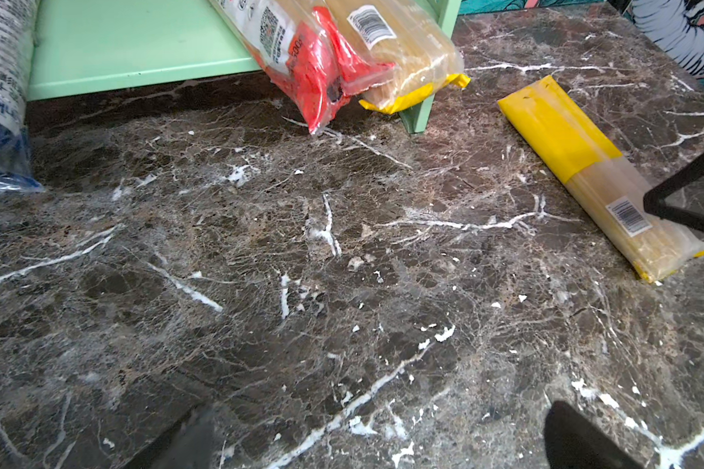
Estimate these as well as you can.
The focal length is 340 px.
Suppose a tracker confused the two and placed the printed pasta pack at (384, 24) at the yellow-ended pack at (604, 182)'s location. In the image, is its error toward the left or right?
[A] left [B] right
B
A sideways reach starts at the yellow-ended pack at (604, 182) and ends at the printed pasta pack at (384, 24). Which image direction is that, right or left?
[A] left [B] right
A
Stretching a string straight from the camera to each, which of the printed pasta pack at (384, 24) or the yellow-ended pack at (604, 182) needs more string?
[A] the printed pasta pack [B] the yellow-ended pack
B
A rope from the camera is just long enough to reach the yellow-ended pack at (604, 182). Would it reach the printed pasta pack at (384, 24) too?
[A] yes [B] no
A
